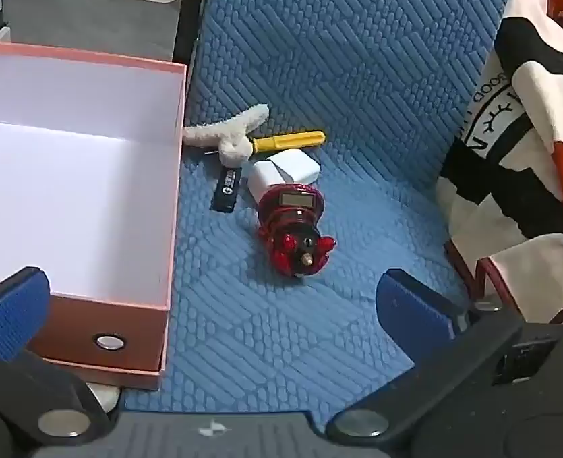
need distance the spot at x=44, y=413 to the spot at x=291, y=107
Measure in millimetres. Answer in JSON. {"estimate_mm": 614}
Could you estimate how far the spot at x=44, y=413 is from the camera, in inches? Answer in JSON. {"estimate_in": 2.4}
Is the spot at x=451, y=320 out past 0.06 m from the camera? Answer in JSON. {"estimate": true}
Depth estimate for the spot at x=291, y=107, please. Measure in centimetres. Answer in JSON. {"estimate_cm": 64.5}
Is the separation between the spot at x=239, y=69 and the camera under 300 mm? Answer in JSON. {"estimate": false}
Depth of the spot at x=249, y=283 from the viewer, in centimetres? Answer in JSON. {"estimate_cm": 52.0}
